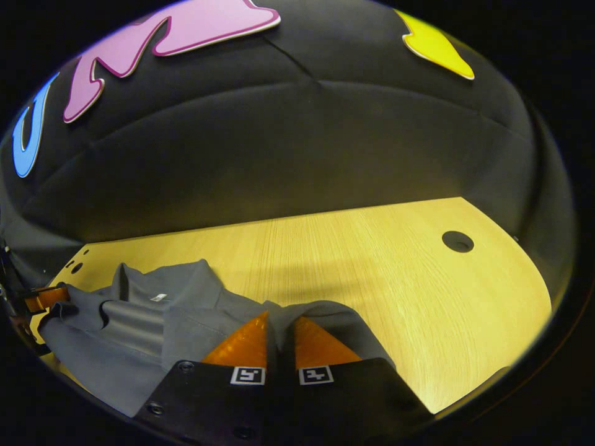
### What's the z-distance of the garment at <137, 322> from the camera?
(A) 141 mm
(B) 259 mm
(A) 141 mm

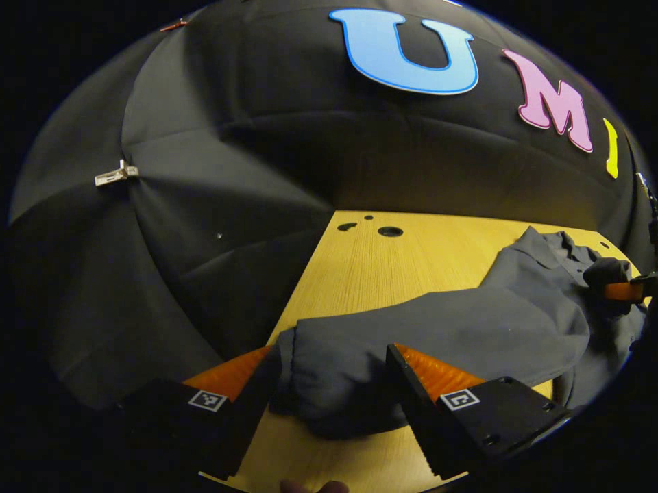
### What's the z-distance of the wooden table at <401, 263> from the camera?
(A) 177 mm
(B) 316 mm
(B) 316 mm

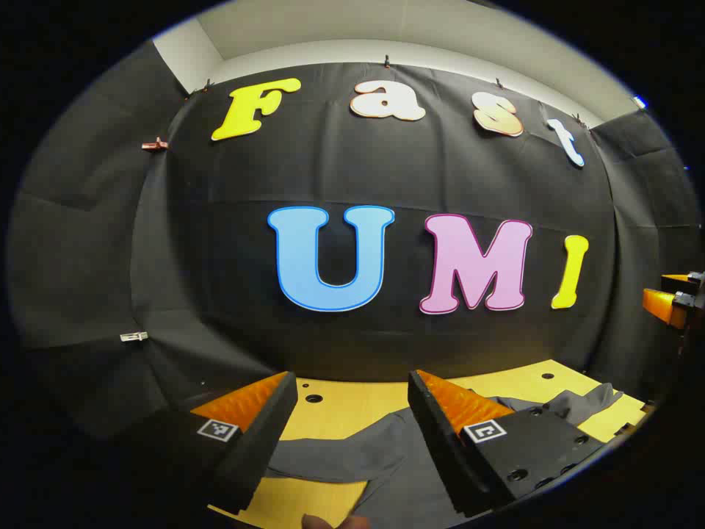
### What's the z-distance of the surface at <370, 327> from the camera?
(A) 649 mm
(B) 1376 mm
(A) 649 mm

